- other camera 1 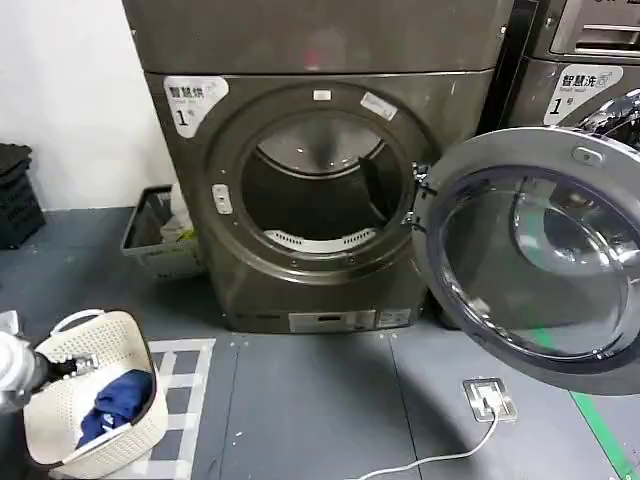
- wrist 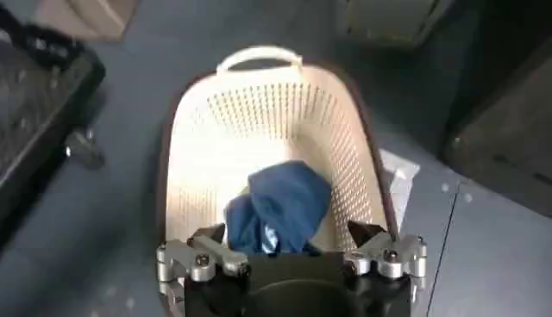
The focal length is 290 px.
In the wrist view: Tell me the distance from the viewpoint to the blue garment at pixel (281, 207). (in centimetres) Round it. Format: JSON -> {"estimate_cm": 52}
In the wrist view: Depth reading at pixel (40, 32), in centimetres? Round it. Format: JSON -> {"estimate_cm": 52}
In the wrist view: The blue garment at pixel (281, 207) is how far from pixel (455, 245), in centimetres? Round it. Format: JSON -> {"estimate_cm": 36}
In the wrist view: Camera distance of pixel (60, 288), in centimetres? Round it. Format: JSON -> {"estimate_cm": 55}
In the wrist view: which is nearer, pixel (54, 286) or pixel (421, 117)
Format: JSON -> {"estimate": "pixel (54, 286)"}
